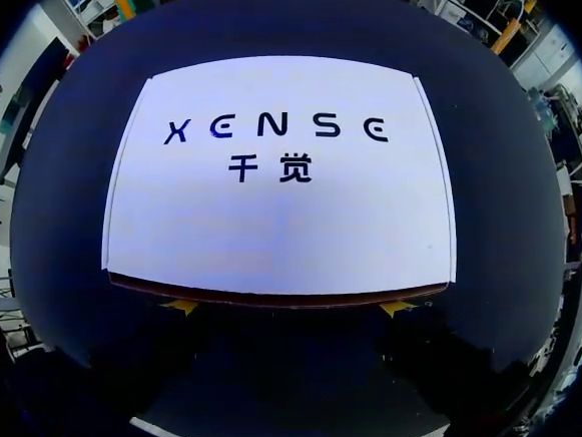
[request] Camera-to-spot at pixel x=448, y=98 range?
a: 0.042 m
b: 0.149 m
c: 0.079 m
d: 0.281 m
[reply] b
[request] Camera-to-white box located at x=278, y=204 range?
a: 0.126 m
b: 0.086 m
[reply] b
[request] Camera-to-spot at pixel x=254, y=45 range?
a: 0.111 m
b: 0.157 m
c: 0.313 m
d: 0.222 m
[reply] b
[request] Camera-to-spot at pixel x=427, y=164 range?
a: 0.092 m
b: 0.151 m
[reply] a
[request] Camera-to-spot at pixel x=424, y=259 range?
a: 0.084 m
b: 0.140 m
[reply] a
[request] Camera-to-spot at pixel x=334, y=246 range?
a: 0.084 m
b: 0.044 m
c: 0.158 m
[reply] a
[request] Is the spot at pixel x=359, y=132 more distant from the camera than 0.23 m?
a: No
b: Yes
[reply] a
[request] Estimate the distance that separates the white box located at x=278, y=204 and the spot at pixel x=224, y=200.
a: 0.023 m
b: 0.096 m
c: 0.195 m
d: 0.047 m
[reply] a
